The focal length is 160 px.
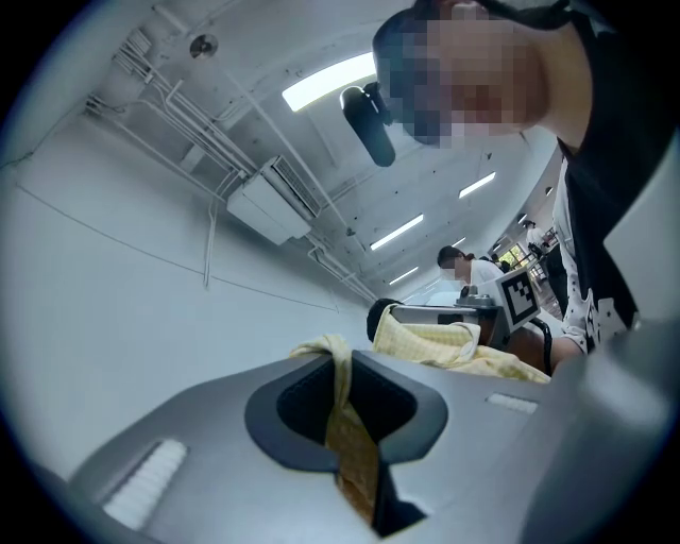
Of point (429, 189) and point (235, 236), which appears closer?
point (235, 236)

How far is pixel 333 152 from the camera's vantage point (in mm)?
1864

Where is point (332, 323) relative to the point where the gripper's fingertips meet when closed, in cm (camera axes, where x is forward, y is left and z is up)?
(263.6, 14.2, -86.0)

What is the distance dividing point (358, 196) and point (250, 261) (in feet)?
7.310

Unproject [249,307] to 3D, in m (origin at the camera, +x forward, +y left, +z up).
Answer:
(1.348, 0.828, -0.331)

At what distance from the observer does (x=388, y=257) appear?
219.33 inches

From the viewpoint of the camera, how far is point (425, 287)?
18.137 feet

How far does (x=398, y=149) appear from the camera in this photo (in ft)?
6.871

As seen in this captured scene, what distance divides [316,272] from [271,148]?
2.400 m

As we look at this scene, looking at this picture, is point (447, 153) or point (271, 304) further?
point (447, 153)

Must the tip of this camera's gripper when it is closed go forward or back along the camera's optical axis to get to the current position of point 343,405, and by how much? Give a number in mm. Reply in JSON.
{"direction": "back", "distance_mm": 21}

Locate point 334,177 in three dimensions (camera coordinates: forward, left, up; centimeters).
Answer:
(221.1, 8.2, 140.0)

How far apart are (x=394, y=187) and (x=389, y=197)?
0.234 meters

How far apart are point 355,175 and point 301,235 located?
127.4 centimetres

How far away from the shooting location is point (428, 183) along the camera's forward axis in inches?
123.83

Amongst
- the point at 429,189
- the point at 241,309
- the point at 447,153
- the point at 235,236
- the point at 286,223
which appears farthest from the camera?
the point at 429,189

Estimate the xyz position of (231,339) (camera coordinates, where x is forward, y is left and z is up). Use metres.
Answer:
(1.016, 0.806, -0.506)

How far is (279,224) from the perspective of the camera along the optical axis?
1845mm

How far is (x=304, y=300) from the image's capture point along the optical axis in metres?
2.354

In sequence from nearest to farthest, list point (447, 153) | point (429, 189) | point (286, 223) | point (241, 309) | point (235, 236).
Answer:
1. point (241, 309)
2. point (235, 236)
3. point (286, 223)
4. point (447, 153)
5. point (429, 189)

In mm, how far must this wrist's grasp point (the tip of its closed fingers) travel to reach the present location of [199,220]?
1816

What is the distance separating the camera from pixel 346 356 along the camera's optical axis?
9.5 cm

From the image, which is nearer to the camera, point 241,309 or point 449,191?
point 241,309

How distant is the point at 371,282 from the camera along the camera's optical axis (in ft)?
19.739

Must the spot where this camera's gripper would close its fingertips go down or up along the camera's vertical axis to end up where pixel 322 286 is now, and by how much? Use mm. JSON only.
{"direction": "down", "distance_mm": 254}

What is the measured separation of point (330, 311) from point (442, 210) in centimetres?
438.6

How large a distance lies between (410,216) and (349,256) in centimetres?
202.0
